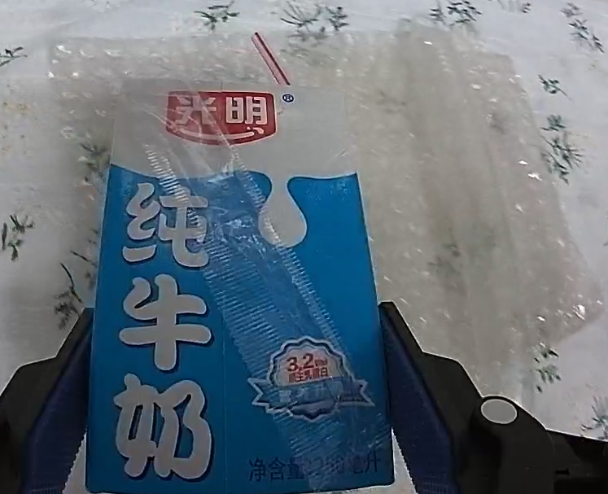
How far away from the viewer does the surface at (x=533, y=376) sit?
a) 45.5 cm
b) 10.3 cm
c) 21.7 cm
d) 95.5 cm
c)
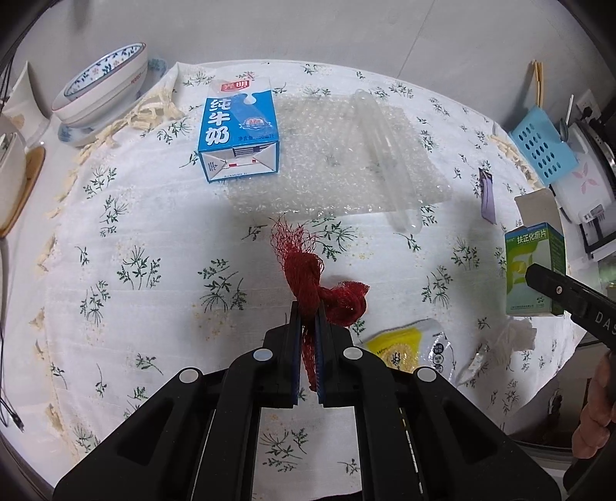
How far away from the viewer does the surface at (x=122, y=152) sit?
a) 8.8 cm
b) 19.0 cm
b)
